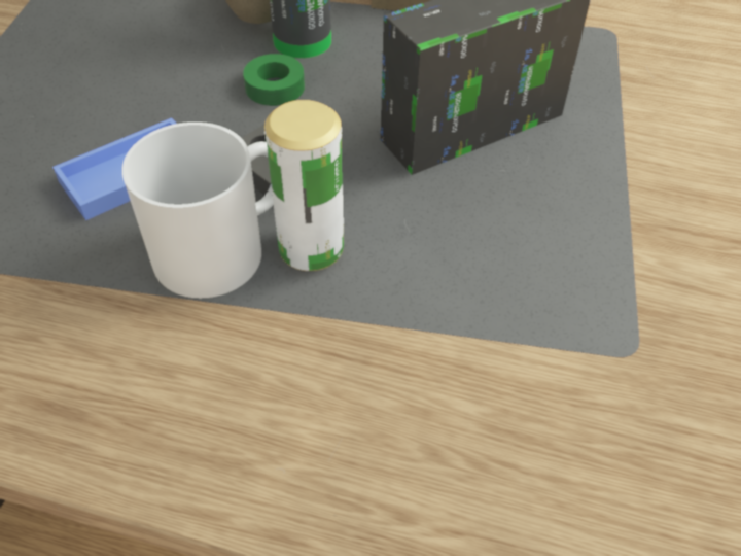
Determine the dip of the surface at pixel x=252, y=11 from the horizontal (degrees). 66 degrees
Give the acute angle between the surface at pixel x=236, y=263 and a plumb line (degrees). 1 degree
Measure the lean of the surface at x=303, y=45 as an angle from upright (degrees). 1 degree
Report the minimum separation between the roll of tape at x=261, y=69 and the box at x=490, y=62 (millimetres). 102mm
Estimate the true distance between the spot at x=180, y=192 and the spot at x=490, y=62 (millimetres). 278mm
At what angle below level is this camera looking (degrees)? 50 degrees
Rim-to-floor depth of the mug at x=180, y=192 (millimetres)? 94mm
